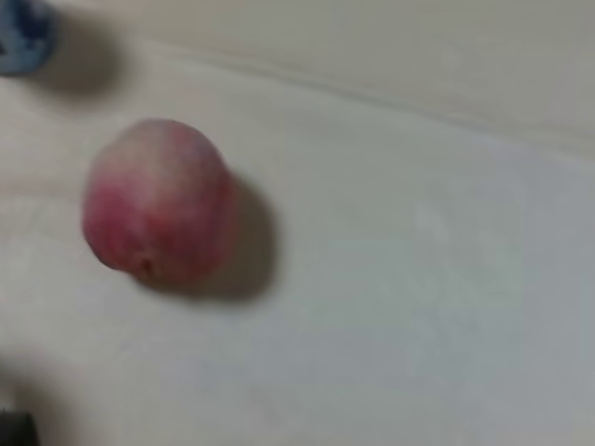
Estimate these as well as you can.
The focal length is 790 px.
Say how far the spot at pixel (93, 266) is from the spot at pixel (481, 189). (in inches) No need to be exact.

8

What's the camera's distance to the spot at pixel (279, 28) in inches? No need to be exact.

17

camera to the spot at pixel (97, 154) distance pls
(in inches) No need to be exact.

16

Looking at this photo, what's the depth of the spot at pixel (419, 437) in inches? No need to be exact.

14

What is the distance between the camera and the spot at pixel (481, 189) in inches? No need to be exact.

16

At what distance from the camera does the spot at pixel (489, 290) appear in inches? No need to be exact.

15

distance from the spot at pixel (419, 437) to the spot at pixel (489, 290) in inches? No need to be exact.

3

How far does the spot at pixel (93, 266) lie from the point of view of this shot in inches? No need to be exact.

15

